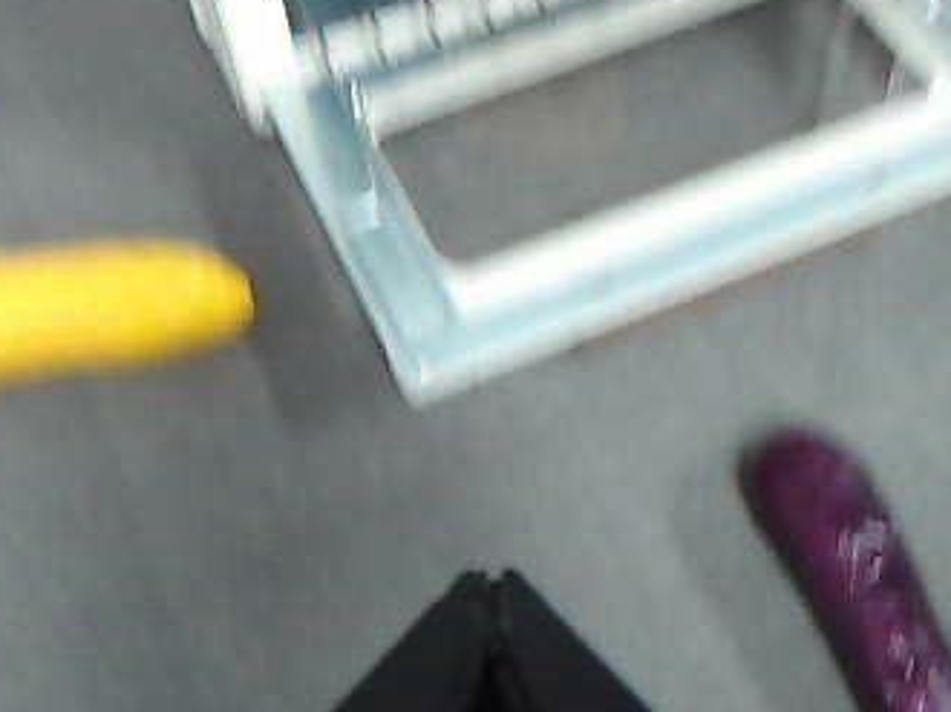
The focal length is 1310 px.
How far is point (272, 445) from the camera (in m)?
0.512
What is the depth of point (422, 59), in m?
0.556
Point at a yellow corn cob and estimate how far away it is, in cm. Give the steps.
Position in the image: (116, 304)
Edge pixels: (63, 246), (74, 370)
Size in pixels = √((74 - 63)² + (370 - 246)²) = 124 px
True size ≈ 4.8 cm
Depth = focal length · true size / size in pixels = 1310 · 4.8 / 124 = 50.7 cm
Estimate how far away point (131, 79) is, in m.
0.597
